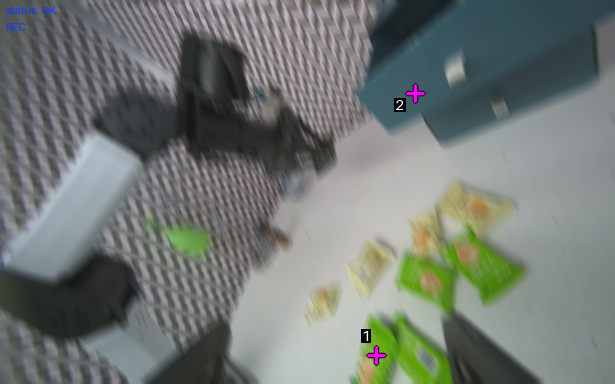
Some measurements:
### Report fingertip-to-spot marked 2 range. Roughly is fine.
9 inches

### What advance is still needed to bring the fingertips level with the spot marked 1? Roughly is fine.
4 inches

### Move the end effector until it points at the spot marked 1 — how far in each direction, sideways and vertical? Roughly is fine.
3 inches to the right; 8 inches down

